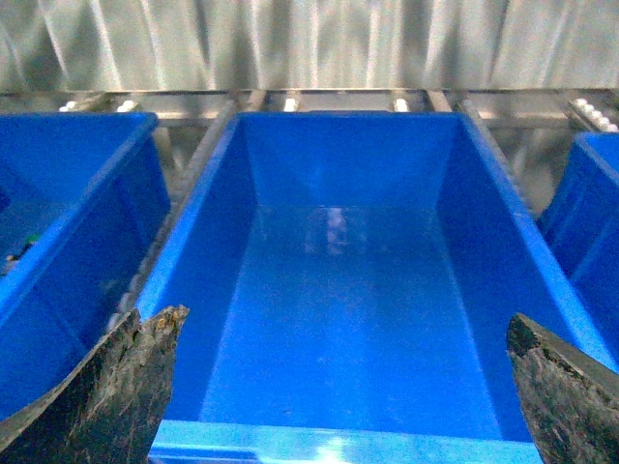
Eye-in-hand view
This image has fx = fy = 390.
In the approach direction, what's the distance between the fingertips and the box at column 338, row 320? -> About 31.6 cm
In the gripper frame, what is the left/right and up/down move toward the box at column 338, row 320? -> 3.0 cm right; 28.7 cm down
